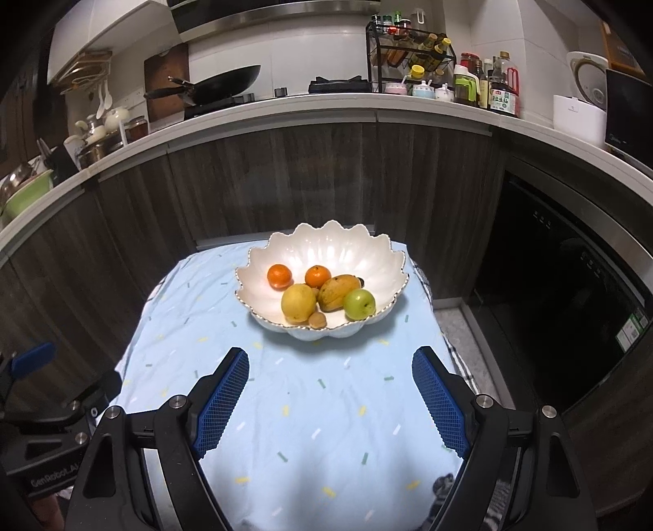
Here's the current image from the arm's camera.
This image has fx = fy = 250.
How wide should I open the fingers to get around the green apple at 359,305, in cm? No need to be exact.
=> 5 cm
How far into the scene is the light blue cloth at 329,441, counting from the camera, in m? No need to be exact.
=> 0.25 m
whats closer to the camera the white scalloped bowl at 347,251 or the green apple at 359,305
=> The green apple
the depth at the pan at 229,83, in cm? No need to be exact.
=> 61 cm
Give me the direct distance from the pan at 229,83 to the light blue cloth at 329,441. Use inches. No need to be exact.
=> 39 in
